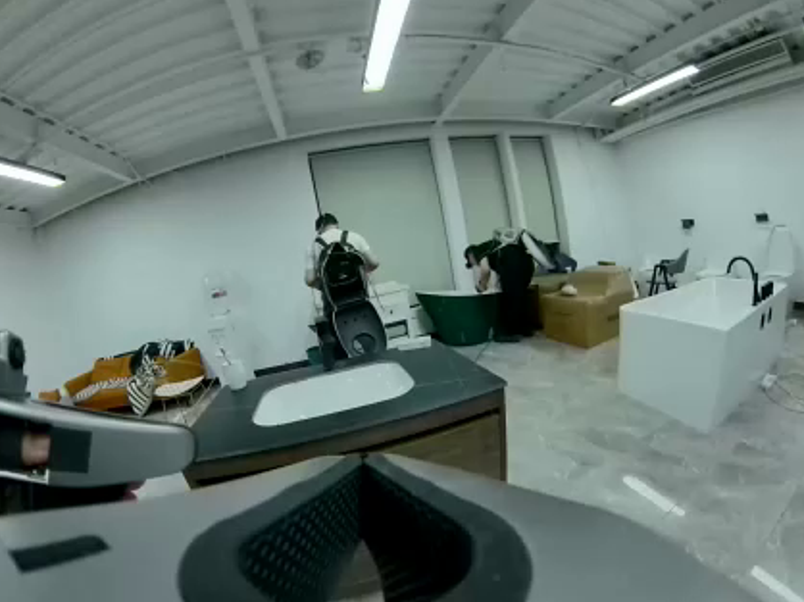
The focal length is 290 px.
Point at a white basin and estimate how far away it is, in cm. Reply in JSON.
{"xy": [333, 397], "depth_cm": 80.3}
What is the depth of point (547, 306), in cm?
274.6
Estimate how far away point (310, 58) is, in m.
1.54
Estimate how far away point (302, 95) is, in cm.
244.4
